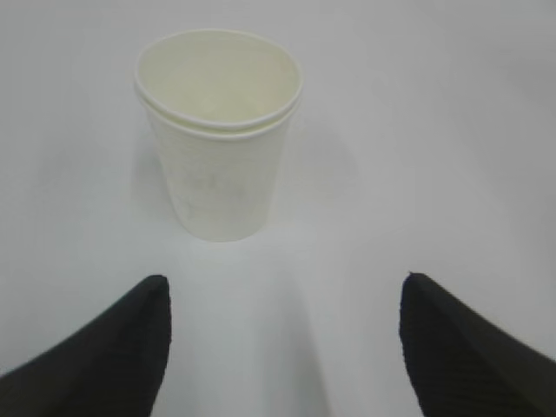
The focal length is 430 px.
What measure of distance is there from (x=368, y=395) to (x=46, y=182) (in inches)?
8.08

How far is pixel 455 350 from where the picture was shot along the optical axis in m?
0.09

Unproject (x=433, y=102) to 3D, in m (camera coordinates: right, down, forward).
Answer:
(0.123, -0.073, 0.342)

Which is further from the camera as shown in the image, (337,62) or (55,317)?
(337,62)

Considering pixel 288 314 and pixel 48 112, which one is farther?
pixel 48 112

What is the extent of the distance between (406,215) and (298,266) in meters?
0.08

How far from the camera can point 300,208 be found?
0.25 m

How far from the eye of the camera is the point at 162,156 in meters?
0.20

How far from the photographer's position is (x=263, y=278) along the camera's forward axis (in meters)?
0.22

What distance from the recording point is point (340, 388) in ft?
0.60

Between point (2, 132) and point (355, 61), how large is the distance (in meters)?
0.27

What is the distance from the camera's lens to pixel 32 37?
35.1cm

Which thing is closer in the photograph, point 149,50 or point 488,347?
point 488,347

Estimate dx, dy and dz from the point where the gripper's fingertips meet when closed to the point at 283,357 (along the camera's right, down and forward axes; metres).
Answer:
(0.000, 0.041, 0.071)

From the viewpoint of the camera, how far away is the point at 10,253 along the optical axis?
0.701 feet

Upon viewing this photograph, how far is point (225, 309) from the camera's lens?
0.671 feet

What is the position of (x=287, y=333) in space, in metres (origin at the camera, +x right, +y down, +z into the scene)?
(0.005, 0.065, 0.199)

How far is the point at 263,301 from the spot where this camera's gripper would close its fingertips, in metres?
0.09

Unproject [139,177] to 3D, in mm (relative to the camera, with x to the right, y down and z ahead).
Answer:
(-83, -10, 256)

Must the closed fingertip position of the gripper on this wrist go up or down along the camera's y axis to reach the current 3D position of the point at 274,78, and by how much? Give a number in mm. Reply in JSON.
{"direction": "up", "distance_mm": 89}

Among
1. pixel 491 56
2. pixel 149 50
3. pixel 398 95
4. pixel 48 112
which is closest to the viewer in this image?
pixel 149 50

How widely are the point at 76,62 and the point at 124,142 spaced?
10.5 centimetres

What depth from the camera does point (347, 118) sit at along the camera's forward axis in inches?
12.50

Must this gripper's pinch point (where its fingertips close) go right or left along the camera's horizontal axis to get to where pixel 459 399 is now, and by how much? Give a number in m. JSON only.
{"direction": "right", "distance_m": 0.034}

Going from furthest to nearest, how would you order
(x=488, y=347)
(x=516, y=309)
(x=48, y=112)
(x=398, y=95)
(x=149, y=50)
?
(x=398, y=95)
(x=48, y=112)
(x=516, y=309)
(x=149, y=50)
(x=488, y=347)

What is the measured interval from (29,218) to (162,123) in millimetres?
112

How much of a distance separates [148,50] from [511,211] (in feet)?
0.75
